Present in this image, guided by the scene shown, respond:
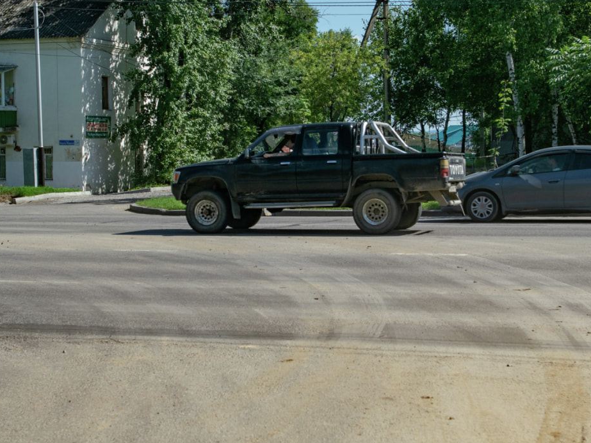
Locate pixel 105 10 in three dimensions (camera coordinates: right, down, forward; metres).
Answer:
(-9.63, -10.72, 41.24)

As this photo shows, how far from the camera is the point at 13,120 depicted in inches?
1597

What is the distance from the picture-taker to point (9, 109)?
133 ft

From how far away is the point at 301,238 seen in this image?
14.1 metres

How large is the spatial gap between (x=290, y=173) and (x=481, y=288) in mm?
6497

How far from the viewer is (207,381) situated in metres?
5.41

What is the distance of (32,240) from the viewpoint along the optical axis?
14.5m

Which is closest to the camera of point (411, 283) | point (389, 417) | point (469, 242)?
point (389, 417)

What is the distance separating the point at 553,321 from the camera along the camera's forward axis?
7.10m

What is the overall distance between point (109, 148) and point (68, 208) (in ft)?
52.7

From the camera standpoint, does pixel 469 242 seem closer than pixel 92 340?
No

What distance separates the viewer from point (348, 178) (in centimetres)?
1445

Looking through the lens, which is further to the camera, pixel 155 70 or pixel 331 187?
pixel 155 70

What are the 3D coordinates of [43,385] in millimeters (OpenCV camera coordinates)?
(-1665, 1087, 5372)

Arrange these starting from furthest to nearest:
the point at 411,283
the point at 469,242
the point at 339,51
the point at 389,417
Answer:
the point at 339,51 → the point at 469,242 → the point at 411,283 → the point at 389,417

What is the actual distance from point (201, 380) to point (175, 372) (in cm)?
29

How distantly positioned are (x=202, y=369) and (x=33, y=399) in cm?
118

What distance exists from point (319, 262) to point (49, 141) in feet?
105

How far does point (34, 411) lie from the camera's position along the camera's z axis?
482cm

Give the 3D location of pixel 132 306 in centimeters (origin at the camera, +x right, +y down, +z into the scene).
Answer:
(-162, 84, 805)

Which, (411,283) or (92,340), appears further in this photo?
(411,283)

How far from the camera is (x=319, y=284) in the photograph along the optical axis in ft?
30.1

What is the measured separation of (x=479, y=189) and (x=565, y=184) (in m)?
1.78
